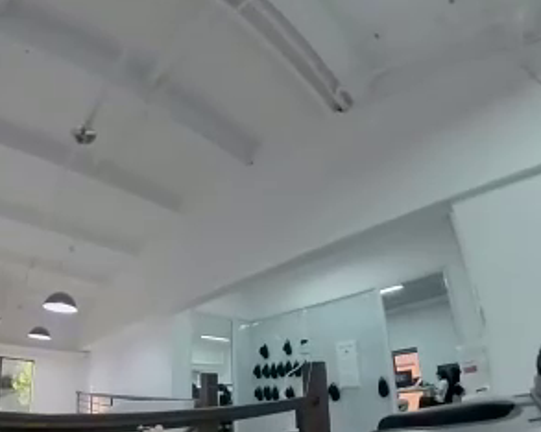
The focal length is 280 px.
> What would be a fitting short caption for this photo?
Tilted view of a white-ceilinged room
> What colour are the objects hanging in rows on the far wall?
The objects hanging in rows are black.
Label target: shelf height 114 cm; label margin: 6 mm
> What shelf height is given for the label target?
114 cm
> Checking: how far is the surface at (133, 324) from the dark railing near (41, 425) (feet)? Leave out the unit.
14.0
> Which is nearer to the camera, would you say: the surface at (0, 366) or the dark railing near (41, 425)?
dark railing near (41, 425)
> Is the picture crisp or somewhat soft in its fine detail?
Somewhat soft
> Identify the one closer to the camera: the surface at (133, 324) or the surface at (403, 324).
surface at (133, 324)
> Say the depth of the surface at (357, 239). (in feet) Leave out the unit.
7.6
